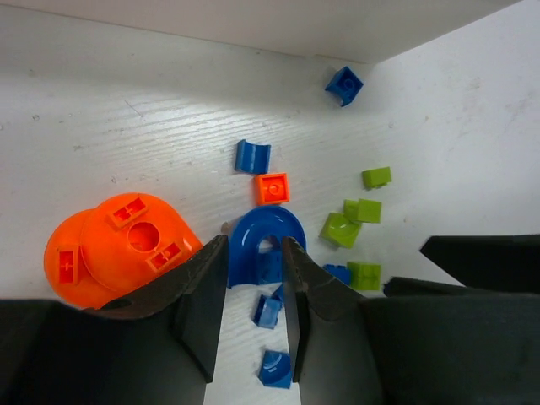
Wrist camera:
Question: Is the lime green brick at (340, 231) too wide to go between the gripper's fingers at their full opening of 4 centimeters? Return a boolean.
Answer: False

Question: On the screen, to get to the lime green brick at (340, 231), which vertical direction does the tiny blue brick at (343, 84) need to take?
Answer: Down

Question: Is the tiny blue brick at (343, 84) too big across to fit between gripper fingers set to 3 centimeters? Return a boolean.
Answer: False

